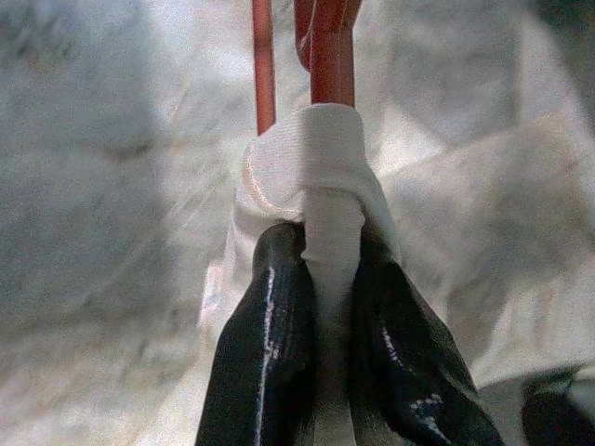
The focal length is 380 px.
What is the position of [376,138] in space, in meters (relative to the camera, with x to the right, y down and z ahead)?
(0.159, -0.176, 0.772)

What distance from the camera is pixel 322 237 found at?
70 mm

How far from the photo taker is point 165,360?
60.8cm

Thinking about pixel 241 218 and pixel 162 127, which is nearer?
pixel 241 218

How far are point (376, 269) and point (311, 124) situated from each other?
32 millimetres

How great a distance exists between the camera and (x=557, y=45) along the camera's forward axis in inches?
35.16

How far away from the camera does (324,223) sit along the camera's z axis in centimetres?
7.0

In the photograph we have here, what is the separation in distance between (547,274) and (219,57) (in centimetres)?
83.8

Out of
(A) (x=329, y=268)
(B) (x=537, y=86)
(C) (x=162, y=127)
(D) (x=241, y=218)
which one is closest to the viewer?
(A) (x=329, y=268)

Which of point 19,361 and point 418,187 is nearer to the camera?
point 19,361

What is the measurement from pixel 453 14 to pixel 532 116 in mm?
307

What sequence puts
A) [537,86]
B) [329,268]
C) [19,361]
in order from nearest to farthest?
[329,268] → [19,361] → [537,86]

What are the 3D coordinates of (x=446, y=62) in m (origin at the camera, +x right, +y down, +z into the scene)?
(0.339, -0.370, 0.849)

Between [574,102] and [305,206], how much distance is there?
1.06m

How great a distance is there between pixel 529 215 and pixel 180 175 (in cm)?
74.2

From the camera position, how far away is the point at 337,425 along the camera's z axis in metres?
0.07

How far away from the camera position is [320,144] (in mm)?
75

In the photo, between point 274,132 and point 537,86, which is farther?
point 537,86

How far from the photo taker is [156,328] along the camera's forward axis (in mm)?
620

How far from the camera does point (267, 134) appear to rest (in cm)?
8.7

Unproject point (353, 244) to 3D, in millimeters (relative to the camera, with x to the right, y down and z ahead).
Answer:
(10, 4, 71)

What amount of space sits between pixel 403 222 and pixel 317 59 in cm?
68.9

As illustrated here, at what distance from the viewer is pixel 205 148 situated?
71.7cm
